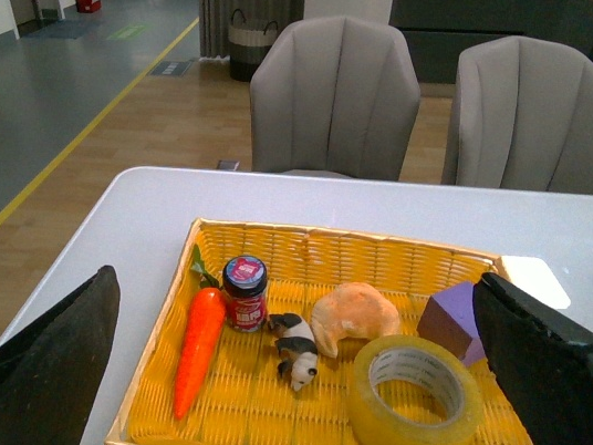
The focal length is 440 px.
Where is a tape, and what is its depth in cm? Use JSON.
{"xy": [405, 358], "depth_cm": 43.1}
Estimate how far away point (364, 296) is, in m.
0.48
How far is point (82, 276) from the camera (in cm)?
60.0
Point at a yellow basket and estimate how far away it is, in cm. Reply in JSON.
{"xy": [246, 407], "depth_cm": 42.2}
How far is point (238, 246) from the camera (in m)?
0.56
